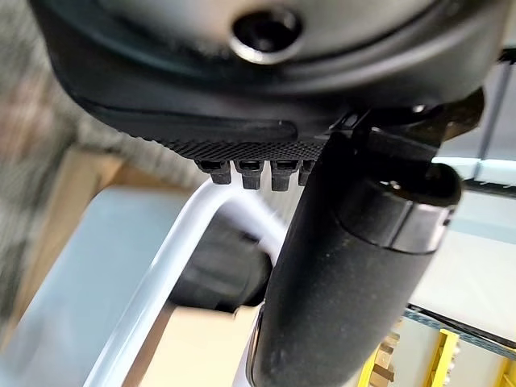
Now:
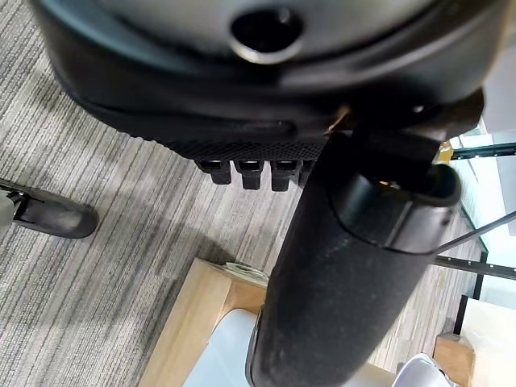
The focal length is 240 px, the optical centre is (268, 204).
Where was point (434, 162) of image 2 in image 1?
on the gripper
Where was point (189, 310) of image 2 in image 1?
[65, 192]
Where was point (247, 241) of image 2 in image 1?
hidden
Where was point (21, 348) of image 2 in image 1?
out of view
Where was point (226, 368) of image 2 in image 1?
[99, 223]
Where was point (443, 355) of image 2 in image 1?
hidden
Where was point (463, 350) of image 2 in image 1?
hidden
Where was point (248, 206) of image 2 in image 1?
hidden
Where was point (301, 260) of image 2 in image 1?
on the gripper
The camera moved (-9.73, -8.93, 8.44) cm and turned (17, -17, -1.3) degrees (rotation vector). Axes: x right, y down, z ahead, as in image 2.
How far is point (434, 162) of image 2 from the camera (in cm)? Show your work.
Match in image 1: it moves with the camera, so can't triangulate
Depth ≈ 6.4 cm
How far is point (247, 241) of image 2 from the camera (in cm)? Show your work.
Match in image 1: hidden, so can't triangulate
Depth ≈ 65.8 cm
